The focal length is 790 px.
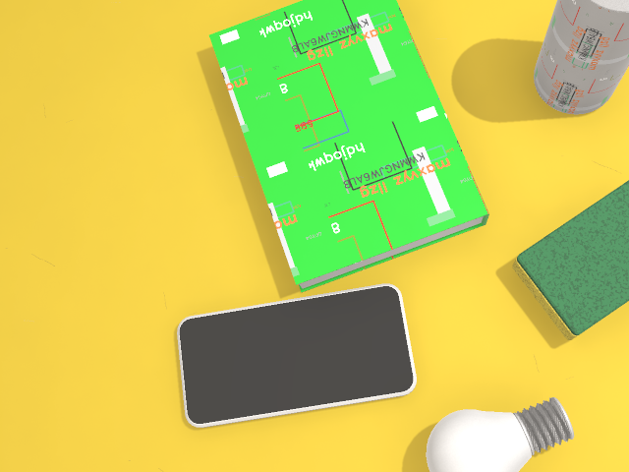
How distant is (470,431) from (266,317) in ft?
0.47

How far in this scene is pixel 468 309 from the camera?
49.1 cm

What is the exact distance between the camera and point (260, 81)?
1.708ft

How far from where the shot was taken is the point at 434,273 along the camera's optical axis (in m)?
0.50

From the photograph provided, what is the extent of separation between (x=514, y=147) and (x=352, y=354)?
0.565 ft

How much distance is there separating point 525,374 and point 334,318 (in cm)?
12.1

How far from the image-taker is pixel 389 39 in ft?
1.70

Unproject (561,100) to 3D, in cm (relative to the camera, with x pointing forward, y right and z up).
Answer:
(50.0, 15.7, 8.6)

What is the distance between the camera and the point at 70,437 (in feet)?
1.64

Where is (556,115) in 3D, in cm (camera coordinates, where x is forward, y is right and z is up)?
(51.8, 16.0, 7.9)

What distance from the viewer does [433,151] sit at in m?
0.49

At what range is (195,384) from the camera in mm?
490

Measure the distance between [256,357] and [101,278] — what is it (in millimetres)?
120

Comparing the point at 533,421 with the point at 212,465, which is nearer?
the point at 533,421

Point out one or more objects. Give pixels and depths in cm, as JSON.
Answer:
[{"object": "sponge", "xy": [603, 258], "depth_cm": 46.3}, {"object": "book", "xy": [346, 136], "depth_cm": 50.4}, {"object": "bulb", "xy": [495, 438], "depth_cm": 42.6}, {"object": "phone", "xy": [295, 356], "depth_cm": 48.8}]

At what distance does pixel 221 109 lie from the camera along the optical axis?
0.55 meters
